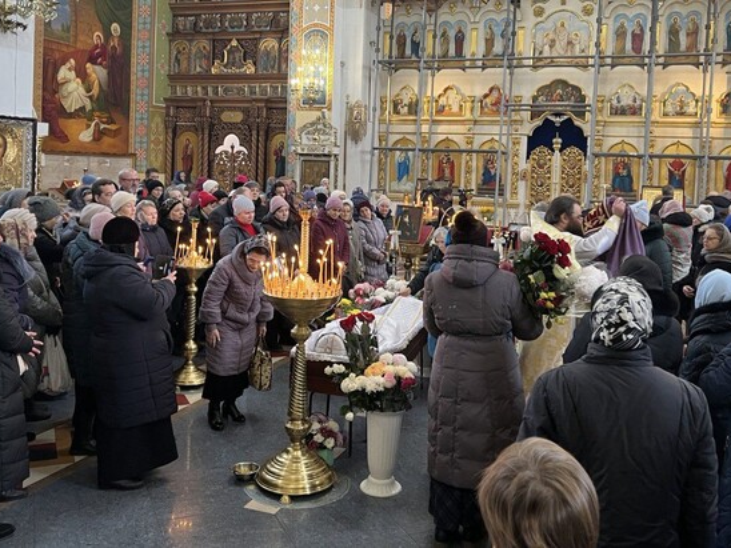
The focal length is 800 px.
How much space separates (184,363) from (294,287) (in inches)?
131

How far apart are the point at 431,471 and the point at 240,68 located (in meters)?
19.7

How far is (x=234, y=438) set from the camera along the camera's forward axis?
6.41 meters

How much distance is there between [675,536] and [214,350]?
169 inches

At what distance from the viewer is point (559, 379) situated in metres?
2.93

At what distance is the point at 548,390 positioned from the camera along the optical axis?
9.64 ft

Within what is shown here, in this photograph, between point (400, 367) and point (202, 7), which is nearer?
point (400, 367)

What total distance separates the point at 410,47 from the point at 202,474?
16.9 metres

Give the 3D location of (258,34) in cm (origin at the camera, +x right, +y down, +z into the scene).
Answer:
(-297, -665, 2231)

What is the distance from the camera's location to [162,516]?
195 inches

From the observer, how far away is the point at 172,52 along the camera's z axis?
916 inches

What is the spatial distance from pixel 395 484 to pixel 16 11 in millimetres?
7742

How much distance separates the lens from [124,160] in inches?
895

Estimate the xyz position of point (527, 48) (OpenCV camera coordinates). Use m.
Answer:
(4.06, -5.64, 20.10)

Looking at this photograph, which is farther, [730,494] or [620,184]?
[620,184]

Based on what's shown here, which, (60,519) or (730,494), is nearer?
(730,494)

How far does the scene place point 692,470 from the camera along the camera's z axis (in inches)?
113

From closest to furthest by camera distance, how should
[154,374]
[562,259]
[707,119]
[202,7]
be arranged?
[562,259] < [154,374] < [707,119] < [202,7]

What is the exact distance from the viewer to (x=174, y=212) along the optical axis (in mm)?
8074

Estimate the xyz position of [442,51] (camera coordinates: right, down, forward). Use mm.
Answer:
(1986, -5763, 20793)

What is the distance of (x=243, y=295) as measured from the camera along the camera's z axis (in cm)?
647

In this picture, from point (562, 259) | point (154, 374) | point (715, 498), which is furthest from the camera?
point (154, 374)

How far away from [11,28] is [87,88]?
487 inches
